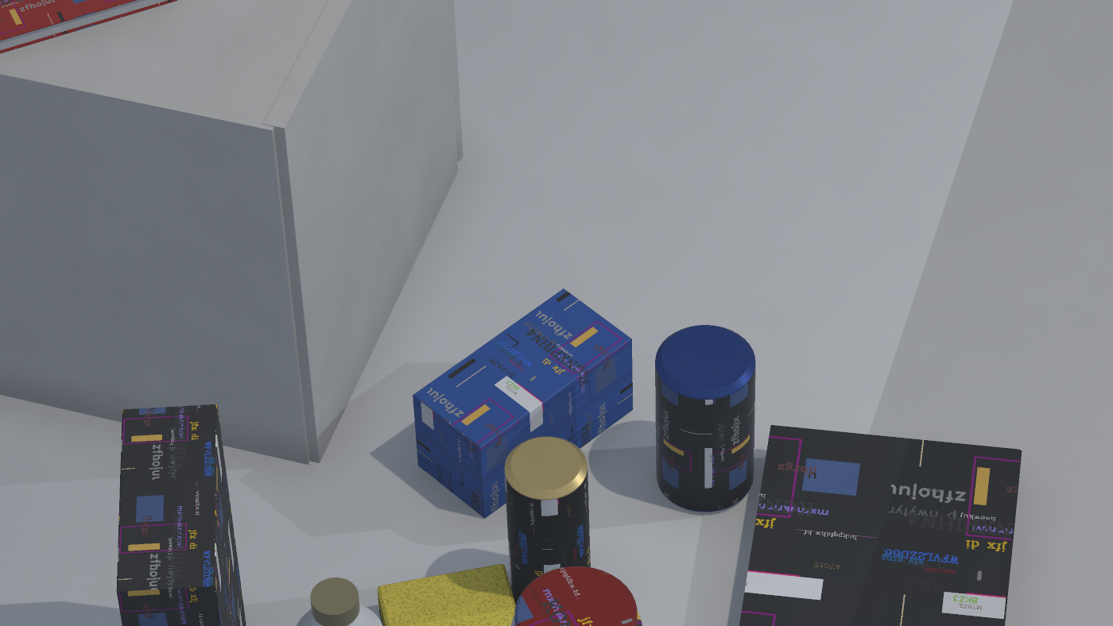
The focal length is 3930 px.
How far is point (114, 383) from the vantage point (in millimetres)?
2691

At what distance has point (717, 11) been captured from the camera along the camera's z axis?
2.994 metres

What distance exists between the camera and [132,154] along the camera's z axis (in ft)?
8.254

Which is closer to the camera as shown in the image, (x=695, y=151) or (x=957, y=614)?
(x=957, y=614)

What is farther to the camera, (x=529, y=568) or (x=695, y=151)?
(x=695, y=151)

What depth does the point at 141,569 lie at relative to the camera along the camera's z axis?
2344 mm

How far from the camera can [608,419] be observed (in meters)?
2.698

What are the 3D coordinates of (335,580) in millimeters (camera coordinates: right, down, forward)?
(-137, 167, 2448)

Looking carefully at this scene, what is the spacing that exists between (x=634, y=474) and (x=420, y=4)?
0.354 m

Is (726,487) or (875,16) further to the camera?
(875,16)

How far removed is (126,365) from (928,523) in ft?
1.815

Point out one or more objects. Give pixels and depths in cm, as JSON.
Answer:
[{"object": "box", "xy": [522, 397], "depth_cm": 262.8}]

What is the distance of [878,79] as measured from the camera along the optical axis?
293.8cm

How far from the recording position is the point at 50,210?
2581 mm

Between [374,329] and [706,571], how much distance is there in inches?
12.20

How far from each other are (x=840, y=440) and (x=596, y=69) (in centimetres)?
43.5

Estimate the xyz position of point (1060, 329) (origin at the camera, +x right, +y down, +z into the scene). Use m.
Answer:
(0.353, 0.011, 2.758)

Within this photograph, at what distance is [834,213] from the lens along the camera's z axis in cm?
284.3
